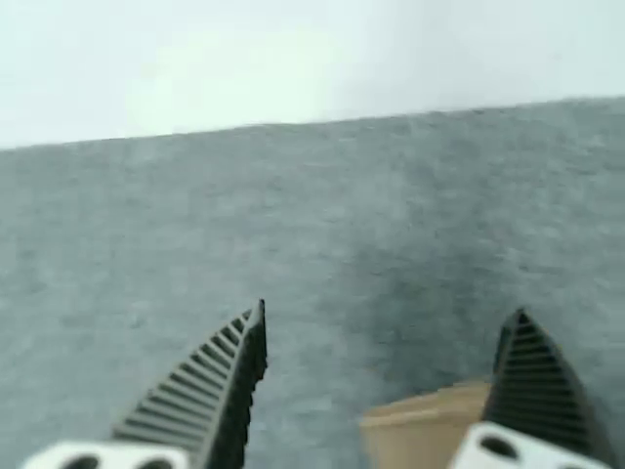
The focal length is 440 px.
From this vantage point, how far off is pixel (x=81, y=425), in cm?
21.2 cm
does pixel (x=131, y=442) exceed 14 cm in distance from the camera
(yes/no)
no
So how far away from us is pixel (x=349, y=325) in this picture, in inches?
8.4 in
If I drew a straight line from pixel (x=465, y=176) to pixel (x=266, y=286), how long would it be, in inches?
4.8 in
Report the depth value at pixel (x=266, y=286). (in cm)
22.7 cm
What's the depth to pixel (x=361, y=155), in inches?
9.9 in
